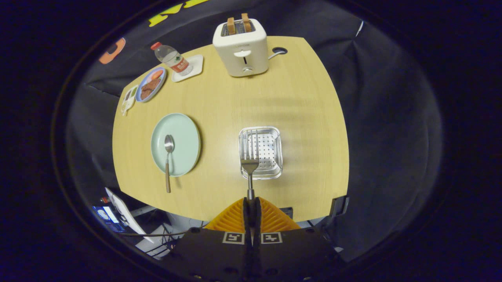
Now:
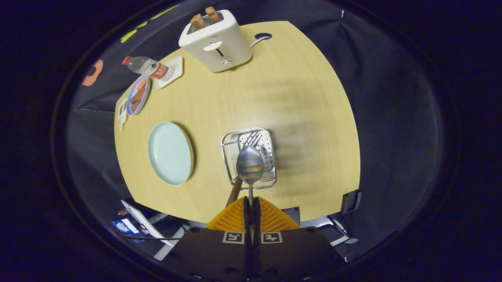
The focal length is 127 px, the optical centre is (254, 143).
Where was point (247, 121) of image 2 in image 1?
[256, 125]
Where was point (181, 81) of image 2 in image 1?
[199, 79]
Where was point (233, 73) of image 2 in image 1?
[249, 81]
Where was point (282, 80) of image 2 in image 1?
[291, 93]
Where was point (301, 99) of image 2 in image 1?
[304, 111]
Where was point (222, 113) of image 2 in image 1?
[235, 114]
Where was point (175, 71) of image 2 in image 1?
[193, 68]
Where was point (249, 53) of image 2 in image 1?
[267, 65]
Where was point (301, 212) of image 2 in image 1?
[294, 212]
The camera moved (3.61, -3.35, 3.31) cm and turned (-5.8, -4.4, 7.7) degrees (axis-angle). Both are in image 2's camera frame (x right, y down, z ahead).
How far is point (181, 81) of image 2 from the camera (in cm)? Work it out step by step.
Same point in image 1: (199, 79)
Lens distortion: too large to triangulate
Depth by eye ~ 30.9 cm
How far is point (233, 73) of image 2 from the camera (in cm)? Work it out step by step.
Same point in image 1: (249, 81)
Lens distortion: too large to triangulate
Depth by eye ~ 28.4 cm
